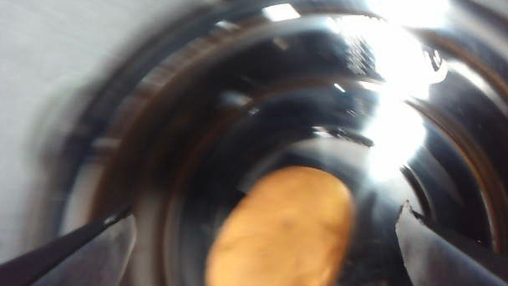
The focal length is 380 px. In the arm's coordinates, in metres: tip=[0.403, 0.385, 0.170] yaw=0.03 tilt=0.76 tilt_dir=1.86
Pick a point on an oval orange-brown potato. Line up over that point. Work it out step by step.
Oval orange-brown potato: pixel (281, 252)
Going straight down, the gripper lands at: (286, 230)
Gap right in the picture ≈ -0.002 m
Gap up in the picture ≈ -0.010 m
Picture right, in the arm's axes = (cos(yaw), sin(yaw)) = (cos(0.03), sin(0.03)) = (1.000, 0.030)
Picture up, in the arm's axes = (-sin(yaw), cos(yaw)) = (-0.030, 1.000)
Move = gap right × picture right + gap up × picture up = -0.002 × (1.000, 0.030) + (-0.010) × (-0.030, 1.000) = (-0.002, -0.010) m
Goal = tip + move = (0.403, 0.385) + (-0.002, -0.010) = (0.401, 0.375) m
Length of the move = √((-0.002)² + (-0.010)²) = 0.010 m
Lined up before moving (within 0.02 m)? 0.010 < 0.02, so yes
